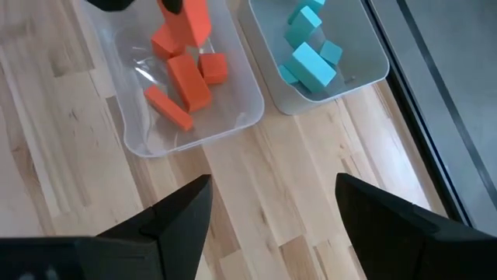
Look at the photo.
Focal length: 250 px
To carry the cyan block at pixel (306,65) over to the red-orange rectangular block at pixel (166,107), should the arm head toward the right side of the frame?
[A] no
[B] yes
Answer: A
Which way would a fan aimed from the red-orange rectangular block at pixel (166,107) at the cyan block at pixel (306,65) push the air, left or right as seen by the camera?
[A] right
[B] left
Answer: A
